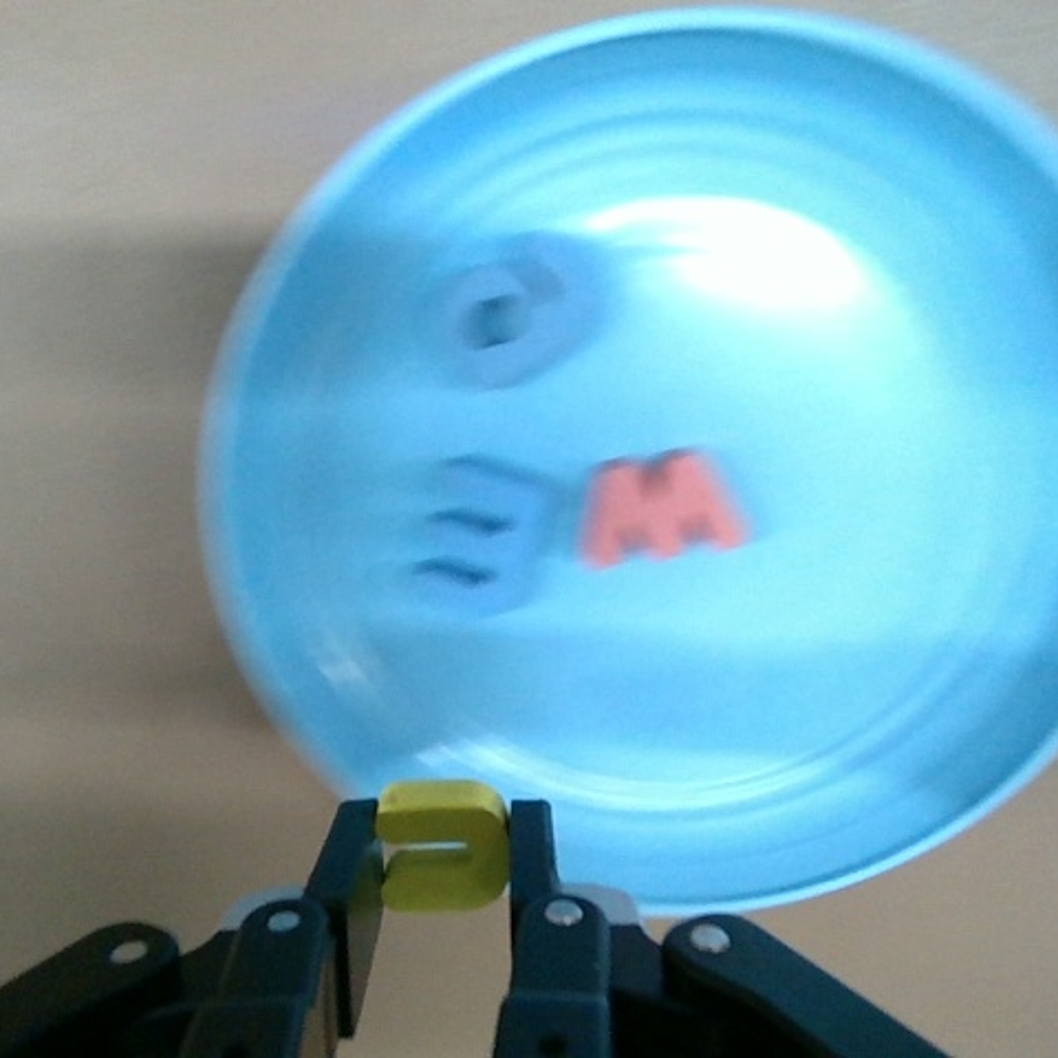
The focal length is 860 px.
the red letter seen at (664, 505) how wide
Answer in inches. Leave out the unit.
0.9
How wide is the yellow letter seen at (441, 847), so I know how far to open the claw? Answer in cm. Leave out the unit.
2.2
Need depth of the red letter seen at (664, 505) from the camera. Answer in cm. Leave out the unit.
18.9
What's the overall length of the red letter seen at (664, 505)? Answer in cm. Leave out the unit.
3.1
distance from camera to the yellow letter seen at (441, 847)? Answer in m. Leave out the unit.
0.147
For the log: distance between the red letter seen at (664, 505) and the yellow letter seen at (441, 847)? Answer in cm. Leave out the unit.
8.7
